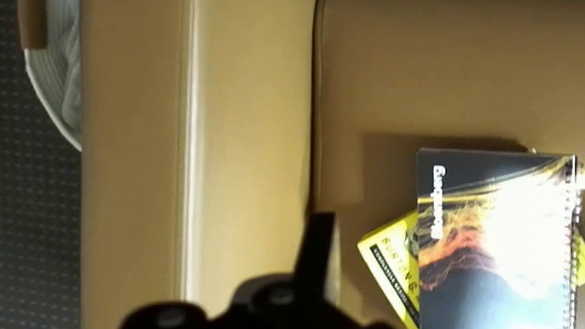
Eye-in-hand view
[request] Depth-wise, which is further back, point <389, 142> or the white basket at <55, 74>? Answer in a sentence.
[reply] As for point <389, 142> and the white basket at <55, 74>, the farther away is the white basket at <55, 74>.
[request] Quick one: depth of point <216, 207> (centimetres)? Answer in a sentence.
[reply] In this image, the depth of point <216, 207> is roughly 54 cm.
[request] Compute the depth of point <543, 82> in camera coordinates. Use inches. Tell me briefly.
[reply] The distance from the camera to point <543, 82> is 24 in.
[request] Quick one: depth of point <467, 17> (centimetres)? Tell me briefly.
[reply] In camera coordinates, point <467, 17> has a depth of 64 cm.
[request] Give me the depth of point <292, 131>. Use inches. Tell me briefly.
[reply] Point <292, 131> sits 27 in from the camera.
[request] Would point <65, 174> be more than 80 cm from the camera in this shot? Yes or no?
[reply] Yes.
